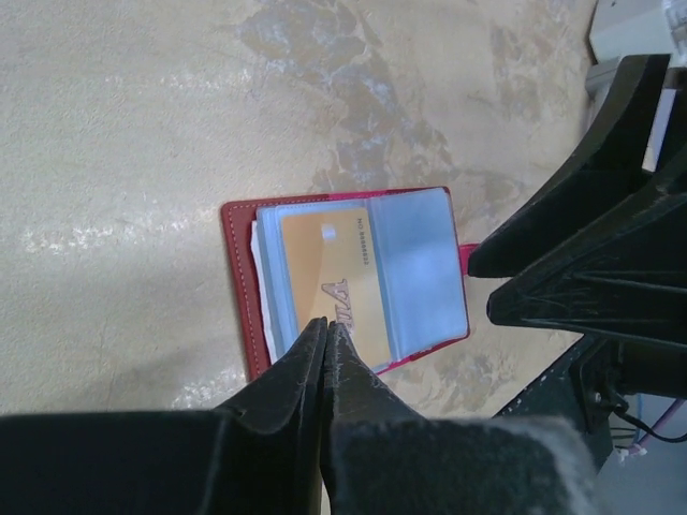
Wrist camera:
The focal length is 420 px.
Along the camera's viewing axis, the surface at column 247, row 284 is 18.9 centimetres out.
Of the surface at column 206, row 144 and the surface at column 552, row 376, the one sitting further away is the surface at column 552, row 376.
For the surface at column 76, row 287 versus the surface at column 375, row 310, the deeper object is the surface at column 375, row 310.
The camera is separated from the surface at column 16, row 153 by 14.3 centimetres.
From the lens, the surface at column 170, row 406 is about 16.9 centimetres away.
The distance of the surface at column 247, row 284 from the surface at column 16, row 153 is about 9.5 centimetres.
